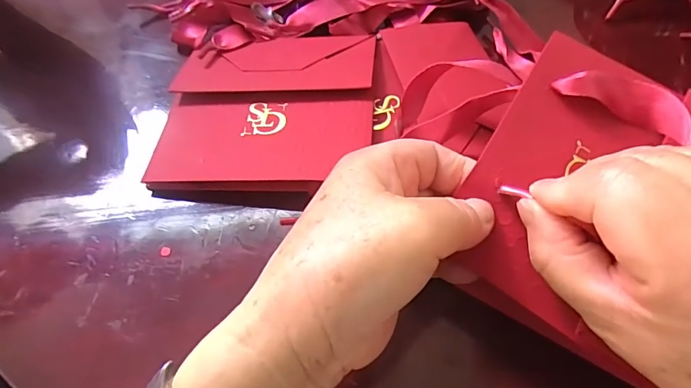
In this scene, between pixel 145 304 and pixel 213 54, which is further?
pixel 213 54

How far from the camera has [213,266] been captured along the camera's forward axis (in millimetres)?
234

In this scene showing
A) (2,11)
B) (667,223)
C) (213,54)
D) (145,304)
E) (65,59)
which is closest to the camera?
(667,223)

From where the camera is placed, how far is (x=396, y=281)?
5.49 inches

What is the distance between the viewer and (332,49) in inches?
12.27

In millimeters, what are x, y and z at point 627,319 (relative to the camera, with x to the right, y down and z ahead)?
(93, 41, 142)

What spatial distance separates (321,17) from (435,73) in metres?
0.14

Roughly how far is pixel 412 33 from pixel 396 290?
0.23 metres

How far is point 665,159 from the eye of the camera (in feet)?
0.45

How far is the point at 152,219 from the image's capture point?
10.01 inches

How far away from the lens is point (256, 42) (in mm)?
336

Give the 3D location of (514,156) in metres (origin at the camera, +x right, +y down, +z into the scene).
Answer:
(0.074, -0.017, 0.187)

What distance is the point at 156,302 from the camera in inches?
8.93

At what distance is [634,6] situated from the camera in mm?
341

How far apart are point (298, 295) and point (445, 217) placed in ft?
0.19

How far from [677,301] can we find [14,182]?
1.466ft

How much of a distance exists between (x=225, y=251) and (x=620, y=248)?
0.19 meters

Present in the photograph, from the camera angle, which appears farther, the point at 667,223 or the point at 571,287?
the point at 571,287

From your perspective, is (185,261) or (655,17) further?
(655,17)

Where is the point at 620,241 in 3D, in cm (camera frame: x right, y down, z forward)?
(8.2, 1.4, 12.9)

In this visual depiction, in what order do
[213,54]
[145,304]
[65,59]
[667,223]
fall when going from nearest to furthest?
[667,223]
[145,304]
[213,54]
[65,59]

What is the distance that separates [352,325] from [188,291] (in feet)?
0.41

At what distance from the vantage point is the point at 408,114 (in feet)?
0.84
